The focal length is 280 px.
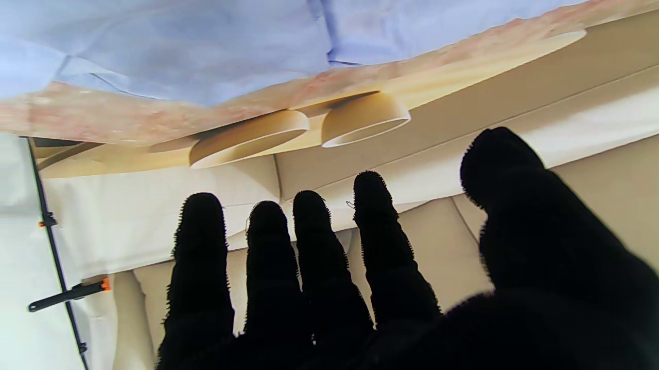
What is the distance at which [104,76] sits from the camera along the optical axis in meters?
0.230

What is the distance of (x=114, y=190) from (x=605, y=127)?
28.72 inches

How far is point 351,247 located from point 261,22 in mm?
299

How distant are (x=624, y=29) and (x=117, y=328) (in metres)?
0.863

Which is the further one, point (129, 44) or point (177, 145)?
point (177, 145)

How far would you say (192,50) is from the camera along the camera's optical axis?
0.225 m

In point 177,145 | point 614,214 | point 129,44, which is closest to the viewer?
point 129,44

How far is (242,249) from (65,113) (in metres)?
0.278

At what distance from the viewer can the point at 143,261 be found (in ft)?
1.534

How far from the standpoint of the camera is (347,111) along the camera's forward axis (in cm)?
41.1

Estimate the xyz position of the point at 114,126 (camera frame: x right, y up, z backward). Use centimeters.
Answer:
(-27.9, 7.5, -35.7)

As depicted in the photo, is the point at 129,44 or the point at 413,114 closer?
the point at 129,44

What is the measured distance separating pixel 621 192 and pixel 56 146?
2.710ft

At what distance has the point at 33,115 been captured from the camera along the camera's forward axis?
28.5 centimetres

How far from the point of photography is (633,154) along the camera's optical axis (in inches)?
13.69

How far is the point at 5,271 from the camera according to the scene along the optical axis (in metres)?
0.889

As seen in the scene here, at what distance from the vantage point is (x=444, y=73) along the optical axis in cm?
38.8

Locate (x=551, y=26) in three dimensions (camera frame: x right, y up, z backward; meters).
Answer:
(0.252, 0.182, -0.318)

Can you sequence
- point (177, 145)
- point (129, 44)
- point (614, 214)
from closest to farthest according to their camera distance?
point (129, 44) → point (614, 214) → point (177, 145)

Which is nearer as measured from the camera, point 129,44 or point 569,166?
point 129,44

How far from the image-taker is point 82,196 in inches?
19.24

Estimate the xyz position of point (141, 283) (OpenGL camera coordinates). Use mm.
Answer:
(-318, -165, -467)

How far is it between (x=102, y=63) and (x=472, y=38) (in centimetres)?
35.4
